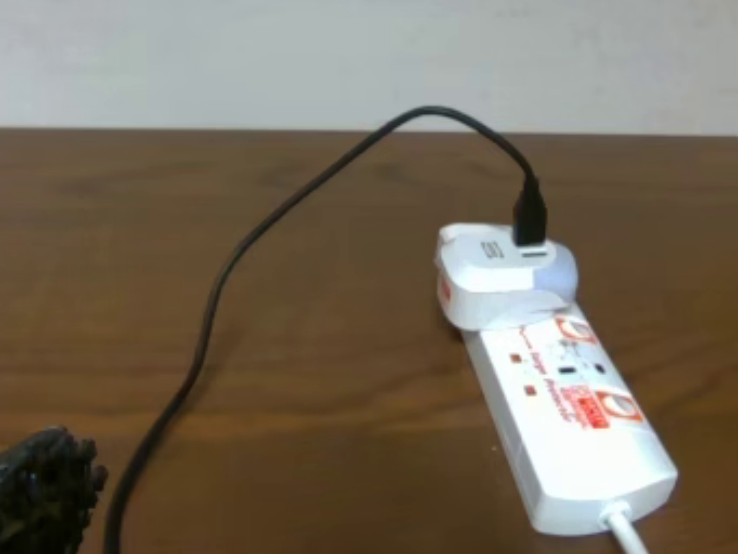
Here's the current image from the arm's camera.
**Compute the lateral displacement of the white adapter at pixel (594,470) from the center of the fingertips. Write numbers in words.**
right seven centimetres

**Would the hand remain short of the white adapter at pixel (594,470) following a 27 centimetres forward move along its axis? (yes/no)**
no

